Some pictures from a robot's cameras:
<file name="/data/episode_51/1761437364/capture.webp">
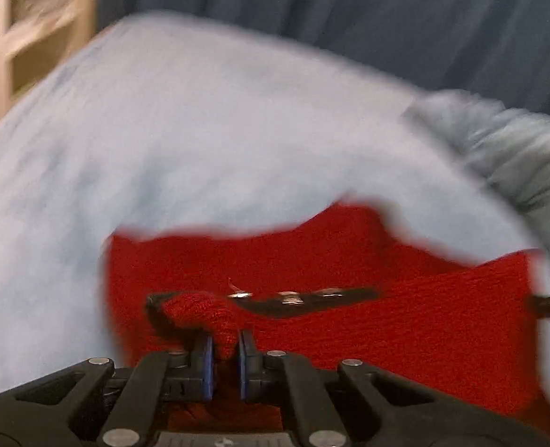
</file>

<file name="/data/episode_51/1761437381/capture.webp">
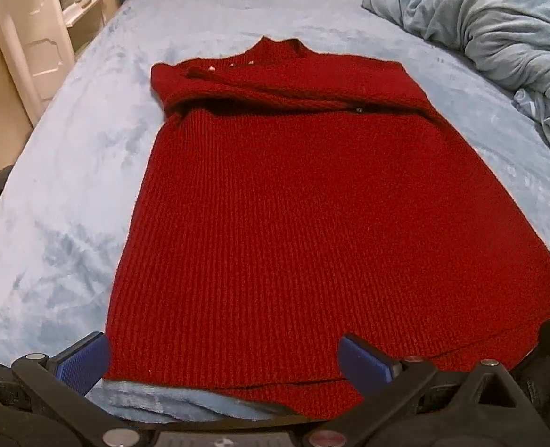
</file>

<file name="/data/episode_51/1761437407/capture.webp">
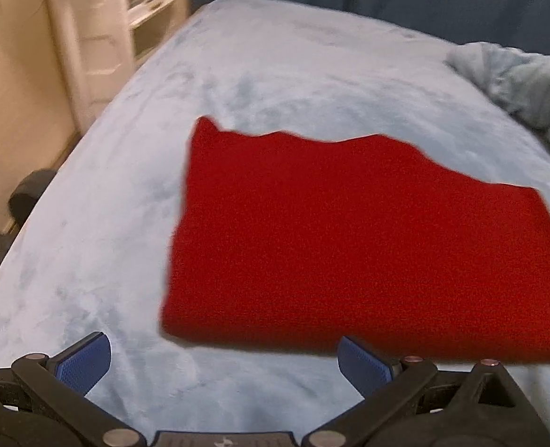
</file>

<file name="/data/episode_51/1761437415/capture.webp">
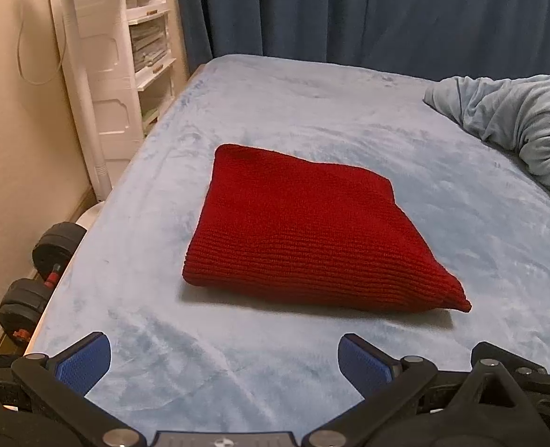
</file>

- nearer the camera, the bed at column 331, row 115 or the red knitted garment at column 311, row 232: The red knitted garment
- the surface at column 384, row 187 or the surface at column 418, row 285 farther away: The surface at column 384, row 187
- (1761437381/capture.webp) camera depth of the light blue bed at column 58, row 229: 0.330 metres
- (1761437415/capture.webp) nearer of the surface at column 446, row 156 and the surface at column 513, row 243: The surface at column 513, row 243
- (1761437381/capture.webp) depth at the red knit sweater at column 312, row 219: 0.358 metres
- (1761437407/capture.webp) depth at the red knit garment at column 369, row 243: 0.335 metres
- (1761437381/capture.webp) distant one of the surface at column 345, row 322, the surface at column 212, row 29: The surface at column 212, row 29
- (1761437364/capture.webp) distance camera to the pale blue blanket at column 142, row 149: 0.366 metres
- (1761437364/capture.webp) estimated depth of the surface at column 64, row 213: 0.256 metres
